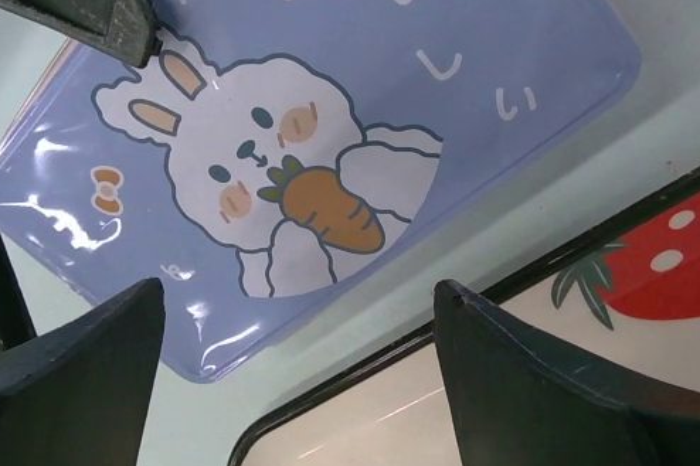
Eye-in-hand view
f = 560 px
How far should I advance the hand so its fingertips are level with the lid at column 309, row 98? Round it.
Approx. 2 in.

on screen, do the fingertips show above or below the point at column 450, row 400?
Above.

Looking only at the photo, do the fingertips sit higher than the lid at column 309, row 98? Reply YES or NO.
NO.

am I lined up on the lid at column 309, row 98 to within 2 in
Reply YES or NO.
YES

